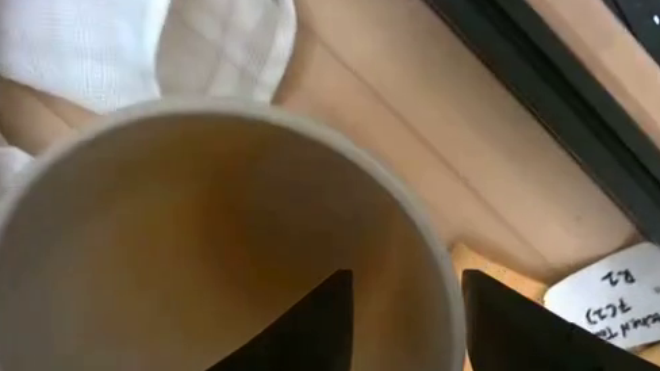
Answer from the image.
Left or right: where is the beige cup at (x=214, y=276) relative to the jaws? Left.
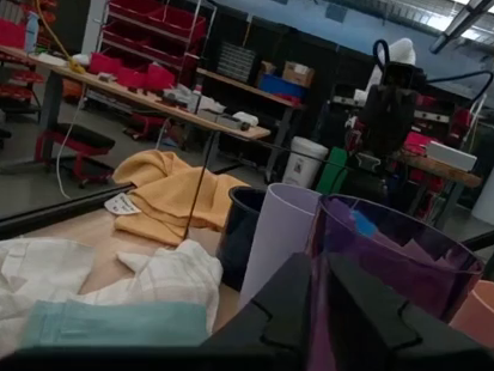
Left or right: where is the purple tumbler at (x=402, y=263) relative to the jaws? Right.
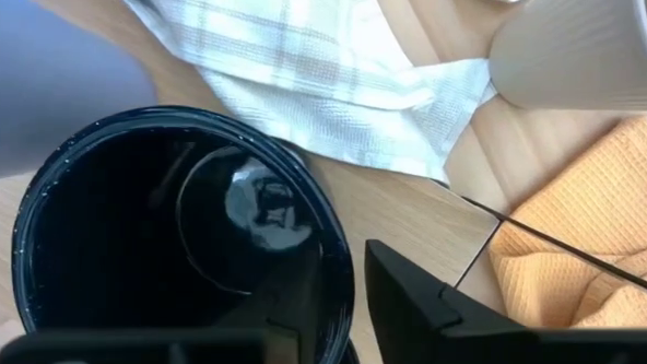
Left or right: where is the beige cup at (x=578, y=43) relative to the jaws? Right.
